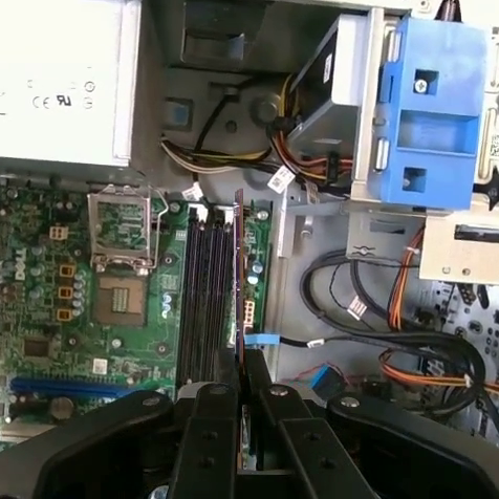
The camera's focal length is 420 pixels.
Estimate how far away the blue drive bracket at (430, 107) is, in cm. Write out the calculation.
Actual size ≈ 8.1 cm
Edge pixels: (418, 205), (441, 21)
Apparent size = √((441 − 418)² + (205 − 21)²) = 185 px
Distance from the camera = focal length × actual size / apparent size = 420 × 8.1 / 185 = 18.4 cm
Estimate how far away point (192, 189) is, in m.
0.343
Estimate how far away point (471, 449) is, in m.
0.086
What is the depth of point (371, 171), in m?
0.196
